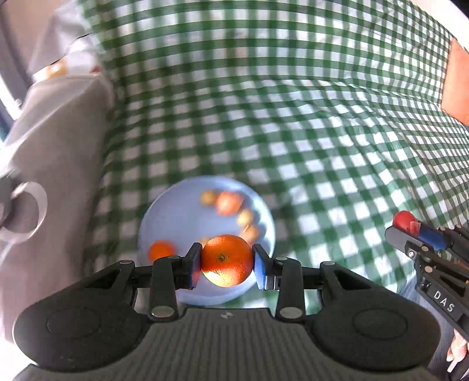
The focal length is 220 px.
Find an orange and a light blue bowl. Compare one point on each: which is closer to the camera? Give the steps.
Orange: at (227, 256), depth ≈ 13.2 cm
Light blue bowl: at (176, 217), depth ≈ 33.0 cm
Compare the depths: 13.2 < 33.0
Closer: orange
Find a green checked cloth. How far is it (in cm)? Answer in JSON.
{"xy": [313, 103], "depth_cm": 50.0}
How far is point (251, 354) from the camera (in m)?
0.04
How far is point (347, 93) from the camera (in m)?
0.52
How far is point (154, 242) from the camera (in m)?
0.29
